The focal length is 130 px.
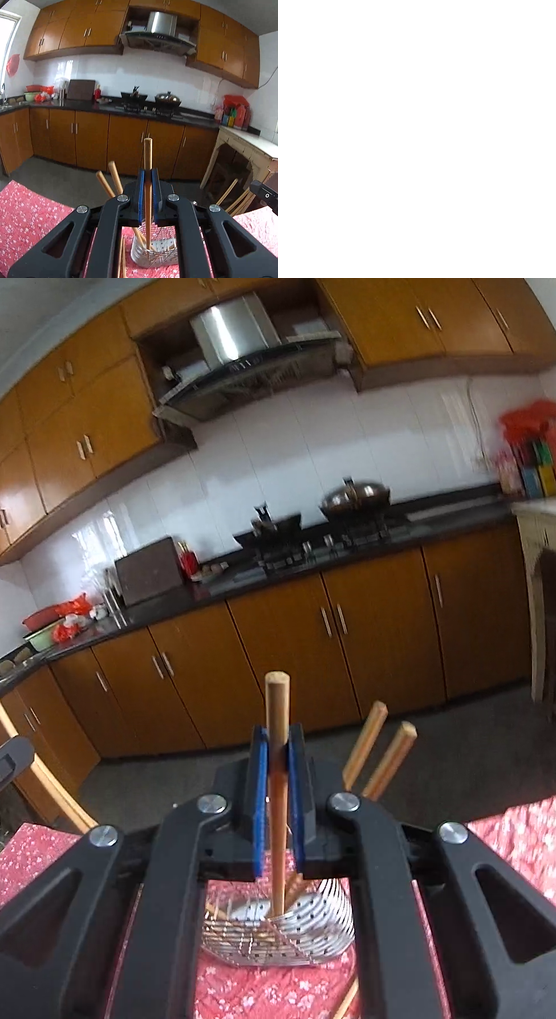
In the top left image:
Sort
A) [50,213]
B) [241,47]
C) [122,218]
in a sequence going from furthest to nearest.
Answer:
[241,47] > [50,213] > [122,218]

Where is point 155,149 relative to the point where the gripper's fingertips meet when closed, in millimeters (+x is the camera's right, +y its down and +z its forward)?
(157, 74, 1225)

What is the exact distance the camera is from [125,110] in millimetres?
1325

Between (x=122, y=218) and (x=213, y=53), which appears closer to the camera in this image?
(x=122, y=218)

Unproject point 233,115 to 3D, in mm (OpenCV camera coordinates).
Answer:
(1371, -347, 1552)

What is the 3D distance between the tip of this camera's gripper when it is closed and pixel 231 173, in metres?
1.20

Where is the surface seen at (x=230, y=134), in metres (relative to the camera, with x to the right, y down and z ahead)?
(0.838, -0.037, 0.994)

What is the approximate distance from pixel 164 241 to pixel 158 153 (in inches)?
44.43

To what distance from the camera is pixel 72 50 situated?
1.29 m

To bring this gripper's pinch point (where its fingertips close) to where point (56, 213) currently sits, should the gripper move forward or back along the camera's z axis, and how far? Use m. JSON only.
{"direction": "forward", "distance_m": 0.158}

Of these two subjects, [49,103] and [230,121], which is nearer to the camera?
[49,103]

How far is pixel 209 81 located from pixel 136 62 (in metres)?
1.09

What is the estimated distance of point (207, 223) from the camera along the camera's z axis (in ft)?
0.19

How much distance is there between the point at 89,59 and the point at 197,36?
1479mm

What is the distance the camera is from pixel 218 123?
1524mm

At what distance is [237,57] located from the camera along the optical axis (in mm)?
1117

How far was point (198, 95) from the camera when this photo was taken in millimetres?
1683

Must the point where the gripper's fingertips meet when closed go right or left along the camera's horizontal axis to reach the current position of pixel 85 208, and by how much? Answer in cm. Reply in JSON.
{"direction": "left", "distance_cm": 4.2}

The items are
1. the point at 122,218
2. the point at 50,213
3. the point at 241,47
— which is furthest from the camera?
the point at 241,47

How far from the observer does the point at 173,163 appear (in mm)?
1409

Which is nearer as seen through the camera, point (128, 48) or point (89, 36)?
point (89, 36)

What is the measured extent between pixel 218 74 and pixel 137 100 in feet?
4.03

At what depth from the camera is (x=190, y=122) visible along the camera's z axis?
1269 mm

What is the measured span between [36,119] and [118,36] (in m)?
1.38

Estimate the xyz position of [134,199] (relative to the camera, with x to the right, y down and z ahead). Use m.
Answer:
(-0.004, 0.039, 0.079)

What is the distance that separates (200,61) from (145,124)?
0.99 meters

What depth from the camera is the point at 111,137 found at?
4.329ft
